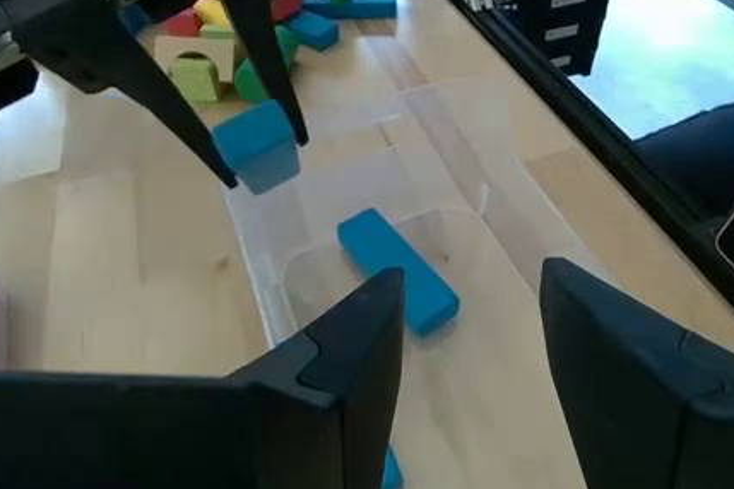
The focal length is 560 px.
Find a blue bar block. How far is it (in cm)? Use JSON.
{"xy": [373, 0], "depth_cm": 47.8}
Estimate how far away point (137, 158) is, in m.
0.368
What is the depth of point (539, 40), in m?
0.672
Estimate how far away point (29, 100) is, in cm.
41.6
